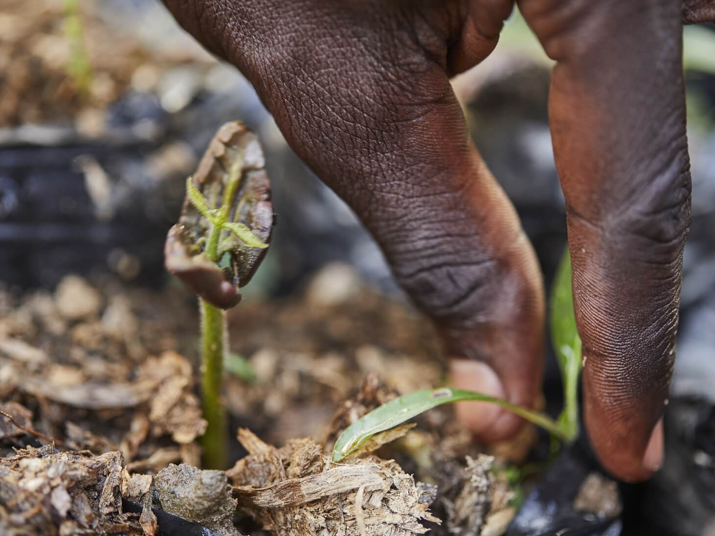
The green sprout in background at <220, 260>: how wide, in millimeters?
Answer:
~15 millimeters
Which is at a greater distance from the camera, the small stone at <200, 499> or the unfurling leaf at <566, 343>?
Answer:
The unfurling leaf
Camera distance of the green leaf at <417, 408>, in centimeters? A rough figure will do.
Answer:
~14 centimeters
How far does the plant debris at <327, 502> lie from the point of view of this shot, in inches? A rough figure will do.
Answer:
~5 inches
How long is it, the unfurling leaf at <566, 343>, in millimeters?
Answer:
~34 millimeters
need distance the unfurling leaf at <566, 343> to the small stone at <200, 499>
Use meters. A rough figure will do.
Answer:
~0.07 meters
